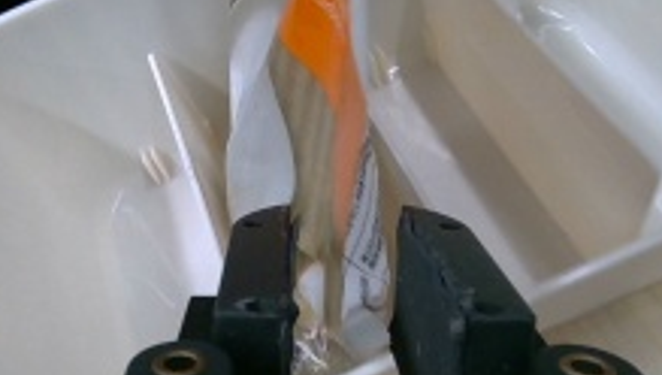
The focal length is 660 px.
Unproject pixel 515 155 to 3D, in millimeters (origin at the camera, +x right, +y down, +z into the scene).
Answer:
(65, -11, 240)

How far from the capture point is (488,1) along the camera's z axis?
0.214 m

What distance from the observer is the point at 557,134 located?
20.4cm

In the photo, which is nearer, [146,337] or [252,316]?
[252,316]

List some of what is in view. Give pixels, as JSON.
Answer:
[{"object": "orange-and-white packet", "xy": [306, 16]}]

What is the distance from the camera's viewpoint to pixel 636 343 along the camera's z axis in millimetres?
203

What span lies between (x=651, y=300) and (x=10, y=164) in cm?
21.0

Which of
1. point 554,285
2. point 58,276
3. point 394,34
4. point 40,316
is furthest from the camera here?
point 394,34

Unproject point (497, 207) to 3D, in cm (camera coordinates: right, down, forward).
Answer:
(5.8, 0.7, 23.8)

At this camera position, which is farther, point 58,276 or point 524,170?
point 524,170

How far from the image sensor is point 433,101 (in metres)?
0.271

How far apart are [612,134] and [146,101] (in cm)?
16.3

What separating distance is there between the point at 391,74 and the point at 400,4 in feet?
0.098

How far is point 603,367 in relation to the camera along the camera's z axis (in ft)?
0.228

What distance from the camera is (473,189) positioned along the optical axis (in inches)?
9.62

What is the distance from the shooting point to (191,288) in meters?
0.244

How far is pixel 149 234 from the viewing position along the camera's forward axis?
0.850 feet
